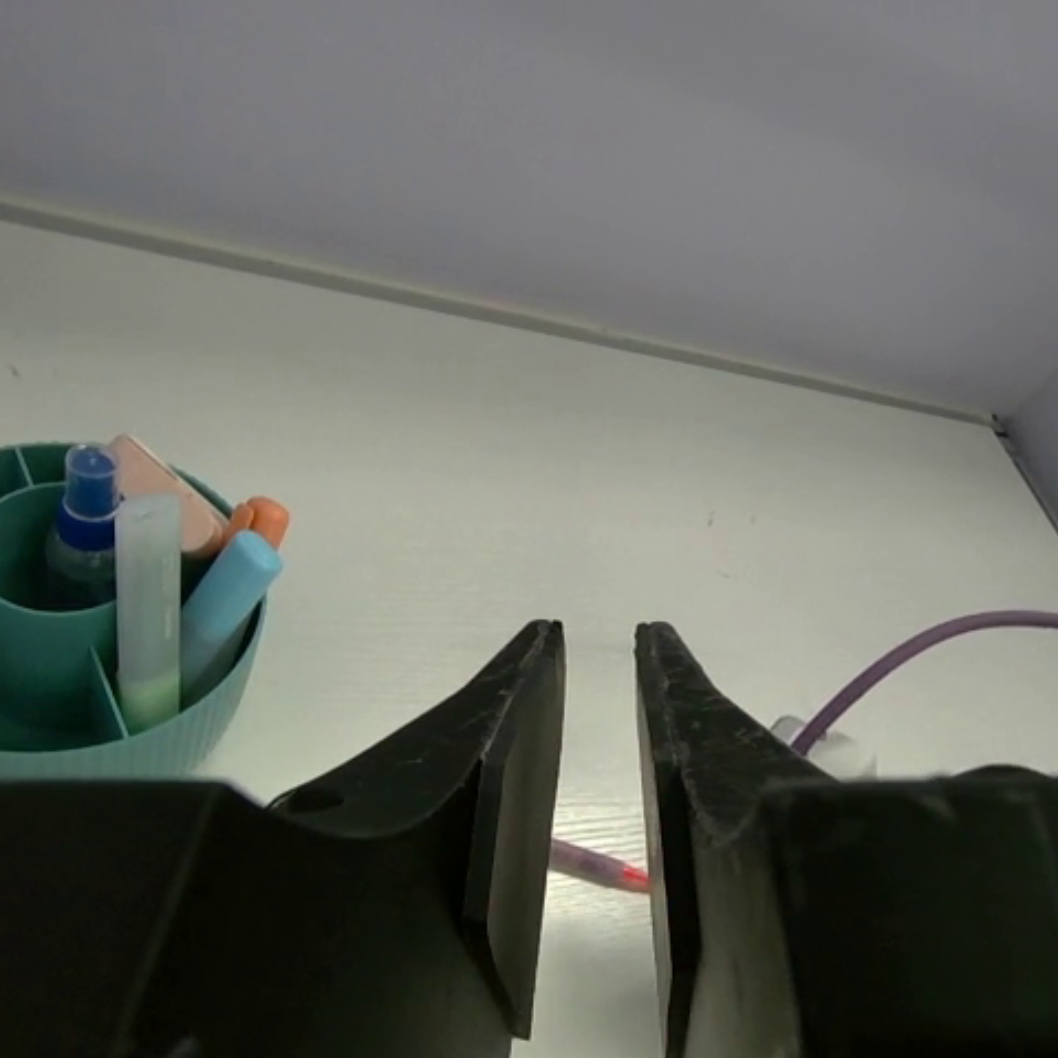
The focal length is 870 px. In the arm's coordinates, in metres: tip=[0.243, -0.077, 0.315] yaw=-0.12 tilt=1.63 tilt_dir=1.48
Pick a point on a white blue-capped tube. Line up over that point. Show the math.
White blue-capped tube: at (148, 596)
Going straight down, the gripper lands at: (314, 1035)
Offset right in the picture ≈ -0.104 m
Offset up in the picture ≈ 0.106 m
Picture right, in the arm's axes = (cos(yaw), sin(yaw)) = (cos(-0.12), sin(-0.12)) = (0.993, -0.120)
Picture up, in the arm's axes = (-sin(yaw), cos(yaw)) = (0.120, 0.993)
Move = offset right × picture right + offset up × picture up = -0.104 × (0.993, -0.120) + 0.106 × (0.120, 0.993) = (-0.091, 0.118) m
New position = tip + move = (0.243, -0.077) + (-0.091, 0.118) = (0.152, 0.041) m
Distance to move = √((-0.091)² + 0.118²) = 0.149 m
Lined up to begin with (within 0.02 m)? 0.149 ≥ 0.02, so no
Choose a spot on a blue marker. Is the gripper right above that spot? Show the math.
Blue marker: at (225, 607)
Going straight down, the gripper lands at: (314, 1035)
Offset right in the picture ≈ -0.080 m
Offset up in the picture ≈ 0.120 m
Picture right, in the arm's axes = (cos(yaw), sin(yaw)) = (cos(-0.12), sin(-0.12)) = (0.993, -0.120)
Picture up, in the arm's axes = (-sin(yaw), cos(yaw)) = (0.120, 0.993)
Move = offset right × picture right + offset up × picture up = -0.080 × (0.993, -0.120) + 0.120 × (0.120, 0.993) = (-0.065, 0.129) m
New position = tip + move = (0.243, -0.077) + (-0.065, 0.129) = (0.178, 0.052) m
Distance to move = √((-0.065)² + 0.129²) = 0.144 m
Lined up (within 0.02 m)? 0.144 ≥ 0.02, so no
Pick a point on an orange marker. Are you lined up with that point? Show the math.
Orange marker: at (263, 525)
Going straight down, the gripper lands at: (314, 1035)
Offset right in the picture ≈ -0.078 m
Offset up in the picture ≈ 0.159 m
Picture right, in the arm's axes = (cos(yaw), sin(yaw)) = (cos(-0.12), sin(-0.12)) = (0.993, -0.120)
Picture up, in the arm's axes = (-sin(yaw), cos(yaw)) = (0.120, 0.993)
Move = offset right × picture right + offset up × picture up = -0.078 × (0.993, -0.120) + 0.159 × (0.120, 0.993) = (-0.058, 0.167) m
New position = tip + move = (0.243, -0.077) + (-0.058, 0.167) = (0.185, 0.090) m
Distance to move = √((-0.058)² + 0.167²) = 0.177 m
Lined up (within 0.02 m)? 0.177 ≥ 0.02, so no
